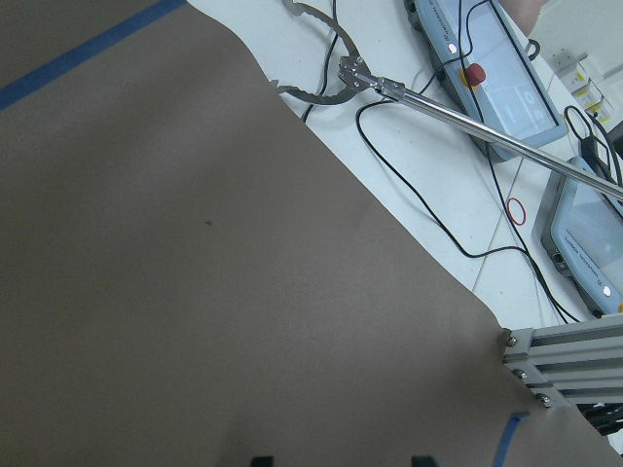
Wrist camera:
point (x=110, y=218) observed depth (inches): 9.7
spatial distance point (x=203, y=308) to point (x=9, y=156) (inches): 5.0
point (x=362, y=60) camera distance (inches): 20.8
